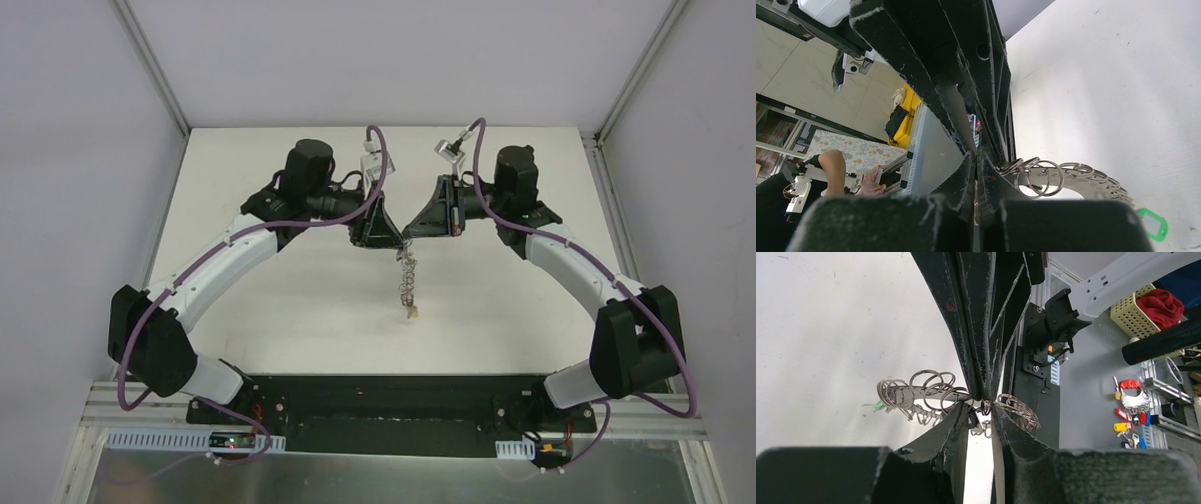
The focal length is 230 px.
Prompt: What is the depth separation between the point at (1085, 216) and the green key at (1153, 224), the farther of the two?
A: 4.8 inches
B: 9.4 inches
C: 2.4 inches
Response: B

Prompt: What is the depth separation between the point at (973, 51) and the point at (961, 141), the farther of the two? Measure in inches.
Response: 1.1 inches

Prompt: What is the depth separation between the point at (1128, 17) and the point at (827, 78), the farther of the two?
A: 80.7 inches
B: 44.4 inches
C: 24.4 inches
Response: A

Prompt: Where along the depth axis is the point at (1090, 155), counting from the camera?
A: 7.6 inches
B: 14.6 inches
Response: B

Prompt: Estimate how far from the lens the point at (1159, 28) is.
A: 10.5 inches
B: 7.5 inches
C: 14.7 inches
Response: C

Prompt: Compute the norm of the vector from the green key at (1153, 224) to the point at (1085, 216).
A: 12.9 inches
B: 20.5 inches
Response: A

